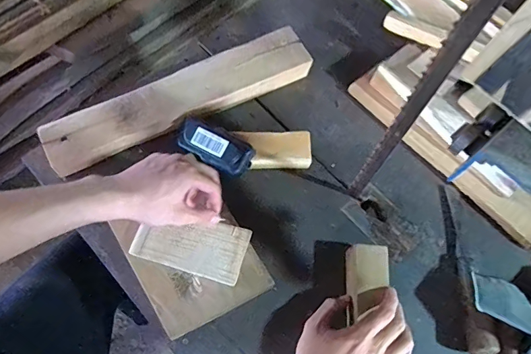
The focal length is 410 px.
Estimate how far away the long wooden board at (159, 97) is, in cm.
58.4
